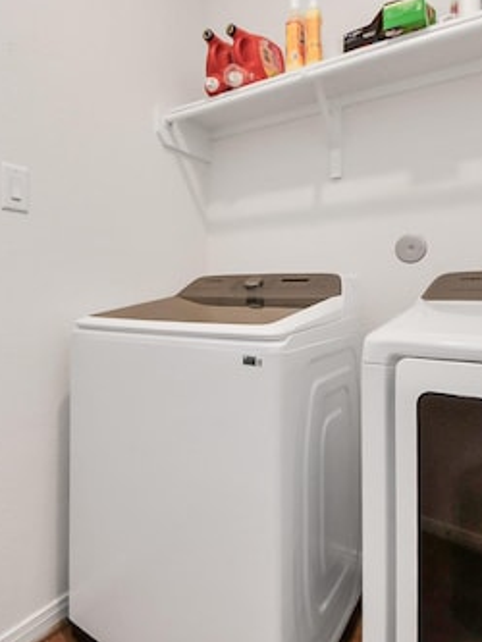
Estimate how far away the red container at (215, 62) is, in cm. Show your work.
Edge pixels: (210, 28), (212, 96)
Physical size ≈ 25.9 cm
Size in the image = √((212 - 210)² + (96 - 28)²) = 68 px
Focal length ≈ 450 px
Depth = focal length · physical size / size in the image = 450 · 25.9 / 68 = 171.4 cm
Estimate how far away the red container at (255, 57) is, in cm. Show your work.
Edge pixels: (246, 29), (246, 84)
Physical size ≈ 20.5 cm
Size in the image = 84 - 29 = 55 px
Depth = focal length · physical size / size in the image = 450 · 20.5 / 55 = 167.7 cm
